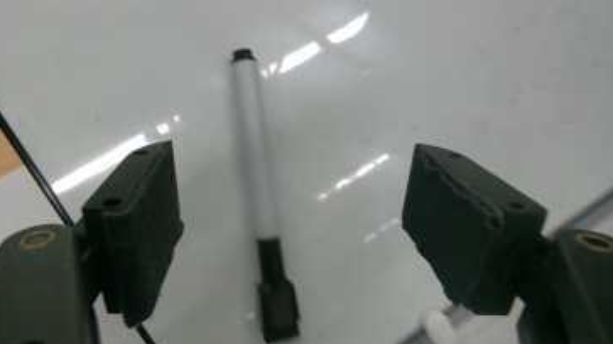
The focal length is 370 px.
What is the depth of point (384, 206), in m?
0.168
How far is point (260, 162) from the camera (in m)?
0.153
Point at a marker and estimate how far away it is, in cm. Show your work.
Pixel: (260, 191)
Edges: (242, 49), (283, 339)
Apparent span = sqrt((283 - 242)**2 + (339 - 49)**2) = 293 px
Actual span ~ 12.4 cm
Depth = focal length * actual span / apparent span = 370 * 12.4 / 293 = 15.7 cm
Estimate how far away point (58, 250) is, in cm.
7.0
